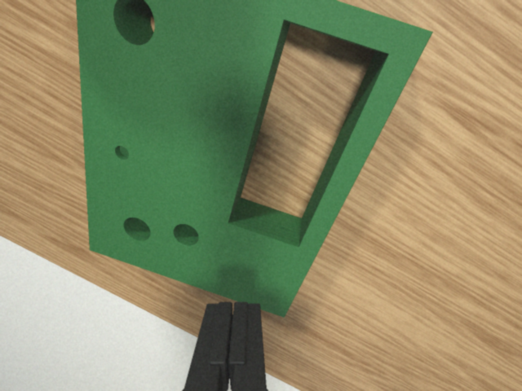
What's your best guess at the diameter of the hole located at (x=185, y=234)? ~1.7 centimetres
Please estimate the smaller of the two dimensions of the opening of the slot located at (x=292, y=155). ~4.3 centimetres
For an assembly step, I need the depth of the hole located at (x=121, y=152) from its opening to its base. ~0.4 centimetres
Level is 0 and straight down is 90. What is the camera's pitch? ~60 deg
